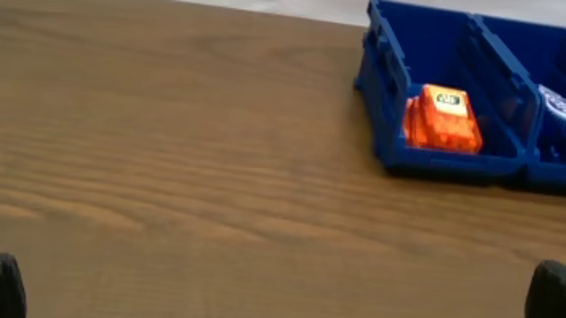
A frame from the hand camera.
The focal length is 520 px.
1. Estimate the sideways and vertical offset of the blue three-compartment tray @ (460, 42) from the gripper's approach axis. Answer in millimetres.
right 155; down 95
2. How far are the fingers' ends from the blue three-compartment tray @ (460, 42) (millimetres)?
433
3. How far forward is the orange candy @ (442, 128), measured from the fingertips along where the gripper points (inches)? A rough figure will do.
11
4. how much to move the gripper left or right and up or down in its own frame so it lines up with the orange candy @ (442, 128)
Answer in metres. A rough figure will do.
right 0.11; down 0.12
